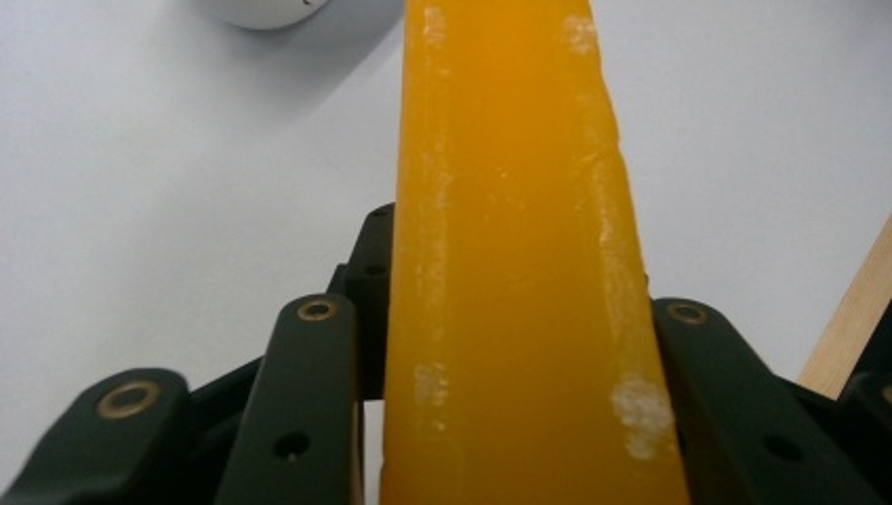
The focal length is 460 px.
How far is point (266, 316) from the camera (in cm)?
18.5
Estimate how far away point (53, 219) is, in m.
0.19
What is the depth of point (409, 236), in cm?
7.5
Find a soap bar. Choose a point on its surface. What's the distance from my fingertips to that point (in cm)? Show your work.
Where the fingertips would meet: pixel (466, 232), depth ≈ 10.8 cm
Soap bar: pixel (529, 411), depth ≈ 6.4 cm
Forward = object depth − fingertip depth = 6.4 − 10.8 = -4.4 cm
Right of the fingertips ≈ 0.7 cm
Down from the fingertips ≈ 2.7 cm
Straight-line distance = √(forward² + right² + down²) = √((-4.4)² + 0.7² + 2.7²) = 5.2 cm
